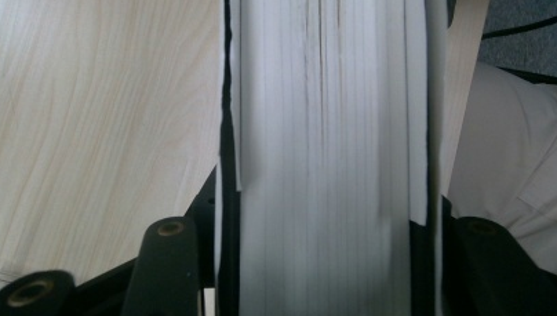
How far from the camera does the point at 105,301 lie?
63mm

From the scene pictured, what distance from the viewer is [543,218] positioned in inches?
12.66

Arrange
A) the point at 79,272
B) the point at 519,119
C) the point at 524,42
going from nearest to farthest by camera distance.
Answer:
1. the point at 79,272
2. the point at 519,119
3. the point at 524,42

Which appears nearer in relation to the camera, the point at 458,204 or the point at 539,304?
the point at 539,304

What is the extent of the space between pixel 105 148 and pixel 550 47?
125.9 centimetres

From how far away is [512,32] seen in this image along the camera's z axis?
3.083 ft

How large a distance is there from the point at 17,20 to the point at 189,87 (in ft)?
0.596

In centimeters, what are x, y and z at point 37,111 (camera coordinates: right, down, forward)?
(-22.5, -4.4, 27.9)

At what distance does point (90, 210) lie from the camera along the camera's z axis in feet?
0.883

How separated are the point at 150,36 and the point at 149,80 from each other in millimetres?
44

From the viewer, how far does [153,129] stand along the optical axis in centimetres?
27.6

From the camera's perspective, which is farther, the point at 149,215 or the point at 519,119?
the point at 519,119

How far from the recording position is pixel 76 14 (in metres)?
0.287

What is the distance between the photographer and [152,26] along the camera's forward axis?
285mm

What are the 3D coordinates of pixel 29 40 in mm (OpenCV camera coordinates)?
(-238, -112, 286)

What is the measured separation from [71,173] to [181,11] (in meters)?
0.183

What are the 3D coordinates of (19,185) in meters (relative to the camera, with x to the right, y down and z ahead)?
(-0.237, 0.025, 0.273)

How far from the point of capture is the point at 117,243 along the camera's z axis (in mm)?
266

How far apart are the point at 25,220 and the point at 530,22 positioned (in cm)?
132.1

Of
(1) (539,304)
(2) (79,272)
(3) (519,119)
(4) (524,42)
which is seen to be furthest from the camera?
(4) (524,42)

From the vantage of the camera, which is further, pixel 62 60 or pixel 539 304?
pixel 62 60

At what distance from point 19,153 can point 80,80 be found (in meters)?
0.087

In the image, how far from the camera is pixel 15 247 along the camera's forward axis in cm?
26.8
